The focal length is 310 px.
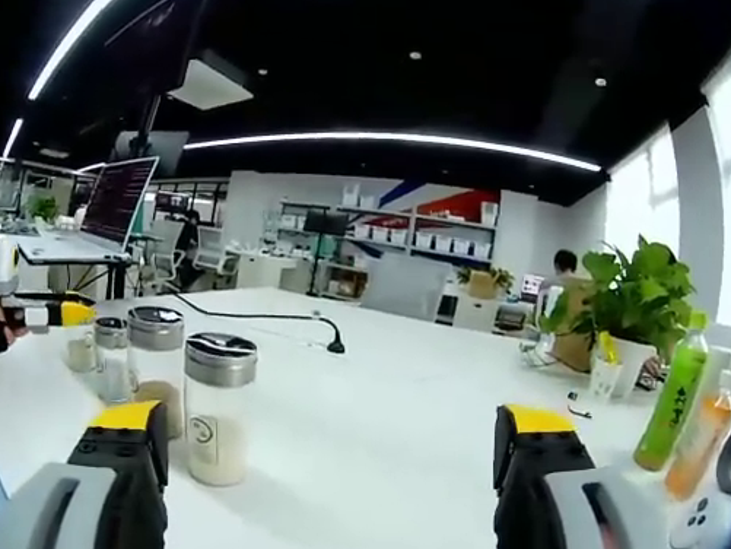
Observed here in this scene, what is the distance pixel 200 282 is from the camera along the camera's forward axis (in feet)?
12.109

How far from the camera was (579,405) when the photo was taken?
446 millimetres

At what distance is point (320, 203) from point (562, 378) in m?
5.055

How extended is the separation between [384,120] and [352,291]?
2.853m

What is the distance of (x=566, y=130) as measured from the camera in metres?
2.812

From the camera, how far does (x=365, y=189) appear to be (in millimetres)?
5311

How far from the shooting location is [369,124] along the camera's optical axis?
371.6 centimetres

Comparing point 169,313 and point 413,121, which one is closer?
point 169,313

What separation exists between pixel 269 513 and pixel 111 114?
0.929 meters

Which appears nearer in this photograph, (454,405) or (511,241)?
(454,405)

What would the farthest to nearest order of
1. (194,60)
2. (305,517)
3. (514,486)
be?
(194,60), (305,517), (514,486)

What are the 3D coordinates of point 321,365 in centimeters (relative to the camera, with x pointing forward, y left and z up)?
(51.6, 7.4, -15.9)

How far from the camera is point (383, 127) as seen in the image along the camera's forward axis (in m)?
3.792

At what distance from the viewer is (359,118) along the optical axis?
11.749ft

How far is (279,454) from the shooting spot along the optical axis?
251 mm

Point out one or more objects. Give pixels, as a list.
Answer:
- potted plant (629, 307)
- orange bottle (704, 447)
- green bottle (668, 411)

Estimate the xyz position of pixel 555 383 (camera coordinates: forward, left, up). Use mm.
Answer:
(574, -439, -246)

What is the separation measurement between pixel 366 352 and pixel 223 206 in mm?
5345
